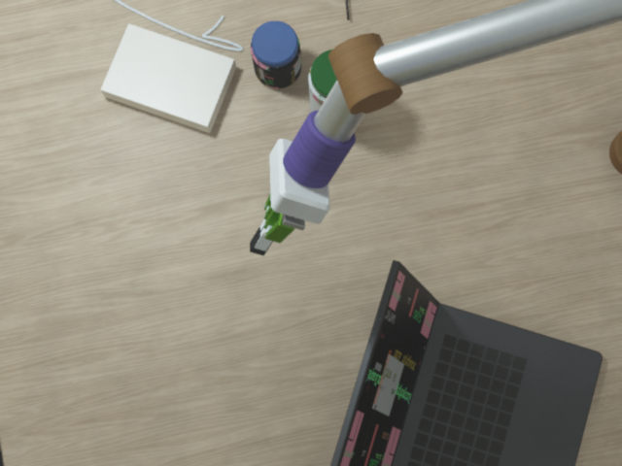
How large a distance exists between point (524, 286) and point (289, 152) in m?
0.488

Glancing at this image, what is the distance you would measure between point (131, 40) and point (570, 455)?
2.664ft

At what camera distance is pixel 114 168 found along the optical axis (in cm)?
142.2

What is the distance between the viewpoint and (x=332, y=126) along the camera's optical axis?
0.989 meters

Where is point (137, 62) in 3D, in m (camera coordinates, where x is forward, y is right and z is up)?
(1.420, -0.240, 0.236)

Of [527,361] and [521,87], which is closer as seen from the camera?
[527,361]

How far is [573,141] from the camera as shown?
55.83 inches

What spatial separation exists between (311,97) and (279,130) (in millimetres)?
97

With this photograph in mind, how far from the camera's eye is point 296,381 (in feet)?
4.454

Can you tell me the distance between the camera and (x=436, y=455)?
132.2 centimetres

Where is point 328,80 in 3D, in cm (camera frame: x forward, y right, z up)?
(129.9, 2.2, 19.4)

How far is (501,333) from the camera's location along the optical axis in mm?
1354

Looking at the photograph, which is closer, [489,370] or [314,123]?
[314,123]

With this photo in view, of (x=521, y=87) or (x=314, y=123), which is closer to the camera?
(x=314, y=123)

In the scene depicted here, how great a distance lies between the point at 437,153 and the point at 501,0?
0.247 metres

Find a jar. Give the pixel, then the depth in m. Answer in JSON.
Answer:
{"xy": [276, 54], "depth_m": 1.352}

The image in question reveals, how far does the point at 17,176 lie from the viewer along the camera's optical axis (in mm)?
1422

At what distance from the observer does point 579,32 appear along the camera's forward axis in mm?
896
